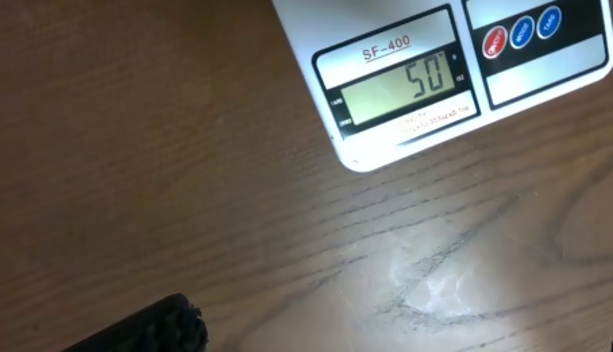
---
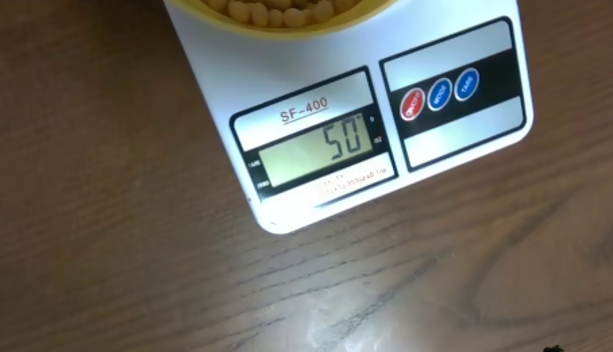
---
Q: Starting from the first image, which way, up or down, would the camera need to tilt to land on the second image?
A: up
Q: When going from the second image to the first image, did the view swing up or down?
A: down
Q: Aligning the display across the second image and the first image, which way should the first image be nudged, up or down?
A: down
